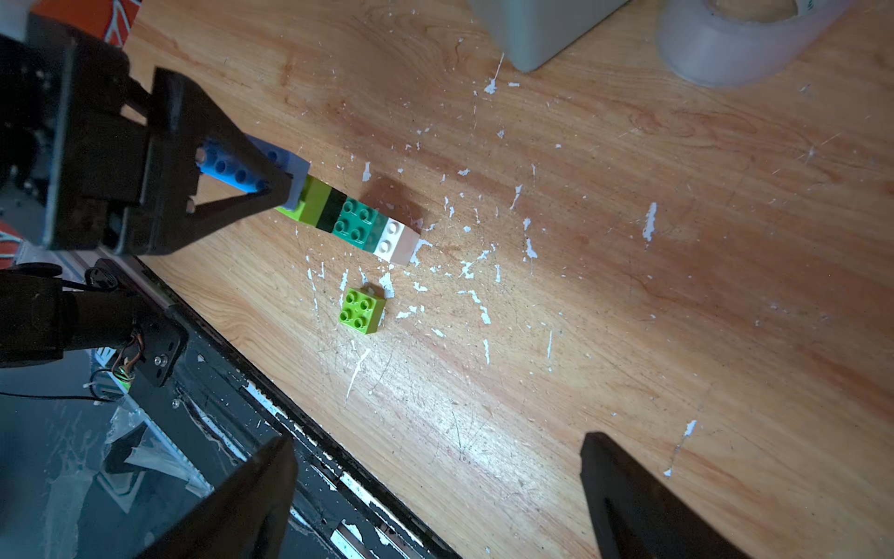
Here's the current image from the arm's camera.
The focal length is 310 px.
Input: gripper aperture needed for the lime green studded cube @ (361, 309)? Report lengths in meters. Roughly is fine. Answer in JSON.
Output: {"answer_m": 0.04}
